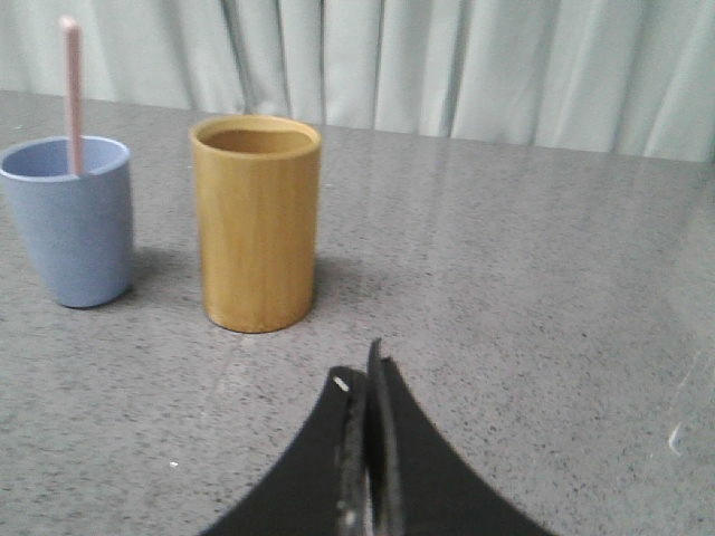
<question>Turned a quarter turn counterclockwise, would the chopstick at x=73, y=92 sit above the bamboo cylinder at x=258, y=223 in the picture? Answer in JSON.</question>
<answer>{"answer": "no"}</answer>
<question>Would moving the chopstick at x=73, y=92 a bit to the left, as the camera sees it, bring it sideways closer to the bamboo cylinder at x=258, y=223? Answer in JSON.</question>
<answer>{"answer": "no"}</answer>
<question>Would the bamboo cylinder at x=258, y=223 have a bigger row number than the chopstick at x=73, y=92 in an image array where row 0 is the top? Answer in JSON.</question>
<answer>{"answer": "yes"}</answer>
